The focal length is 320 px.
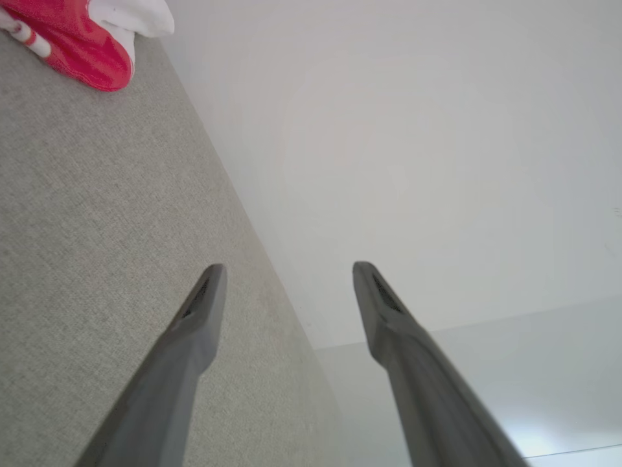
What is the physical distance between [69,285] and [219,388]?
15.5cm

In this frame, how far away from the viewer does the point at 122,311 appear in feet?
0.616

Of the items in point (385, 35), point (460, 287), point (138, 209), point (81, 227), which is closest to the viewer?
point (81, 227)

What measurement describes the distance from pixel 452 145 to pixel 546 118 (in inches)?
6.00

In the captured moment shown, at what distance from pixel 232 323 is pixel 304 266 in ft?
1.380

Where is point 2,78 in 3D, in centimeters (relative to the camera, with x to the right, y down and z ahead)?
(-16.2, -8.2, 14.8)

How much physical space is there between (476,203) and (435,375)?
0.641 m

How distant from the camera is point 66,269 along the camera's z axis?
16.1 cm

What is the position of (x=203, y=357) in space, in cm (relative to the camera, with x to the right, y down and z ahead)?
(-2.8, 3.3, 8.2)

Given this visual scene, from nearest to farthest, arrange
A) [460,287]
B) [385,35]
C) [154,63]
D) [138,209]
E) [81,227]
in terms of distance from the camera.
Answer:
[81,227]
[138,209]
[154,63]
[385,35]
[460,287]

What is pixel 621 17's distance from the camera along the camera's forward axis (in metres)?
0.443

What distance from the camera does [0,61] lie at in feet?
0.487

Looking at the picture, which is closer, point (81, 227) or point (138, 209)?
point (81, 227)

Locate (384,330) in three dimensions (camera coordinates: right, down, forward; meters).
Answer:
(0.018, 0.024, 0.080)

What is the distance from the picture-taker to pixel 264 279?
0.430 meters

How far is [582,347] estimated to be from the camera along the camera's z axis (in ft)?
2.778

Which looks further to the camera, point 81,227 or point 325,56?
point 325,56

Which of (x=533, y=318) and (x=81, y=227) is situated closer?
(x=81, y=227)

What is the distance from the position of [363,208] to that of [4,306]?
0.565 m

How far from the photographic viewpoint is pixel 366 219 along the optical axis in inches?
25.60

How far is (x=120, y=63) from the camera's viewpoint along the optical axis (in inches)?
8.30

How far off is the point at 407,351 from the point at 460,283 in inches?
29.65

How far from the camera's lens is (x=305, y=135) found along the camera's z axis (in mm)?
549
